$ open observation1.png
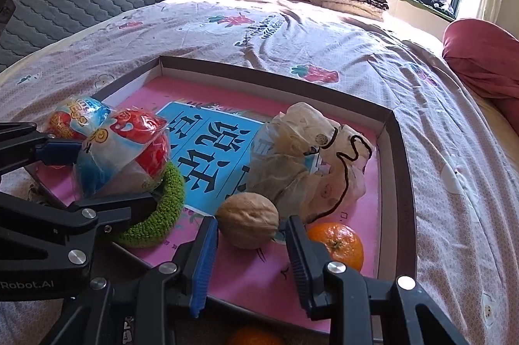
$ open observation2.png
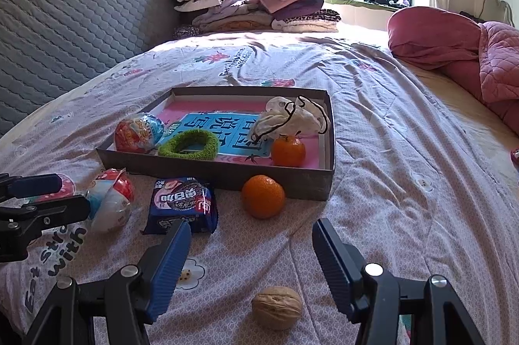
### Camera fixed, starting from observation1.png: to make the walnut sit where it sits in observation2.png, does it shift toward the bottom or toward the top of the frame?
toward the bottom

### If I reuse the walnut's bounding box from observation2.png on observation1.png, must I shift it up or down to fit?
up

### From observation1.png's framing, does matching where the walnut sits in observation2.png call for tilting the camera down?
no

